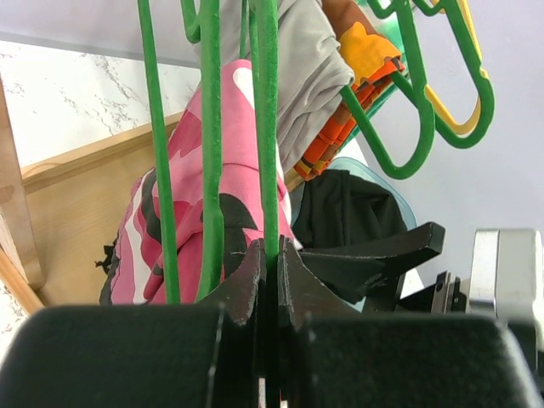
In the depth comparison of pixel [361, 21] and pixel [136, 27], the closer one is pixel [361, 21].
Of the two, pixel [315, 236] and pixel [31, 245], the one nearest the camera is pixel [31, 245].
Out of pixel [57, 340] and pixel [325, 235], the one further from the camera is pixel [325, 235].
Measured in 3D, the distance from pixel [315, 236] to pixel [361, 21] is 36.0 cm.
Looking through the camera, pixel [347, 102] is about 33.7 cm away.
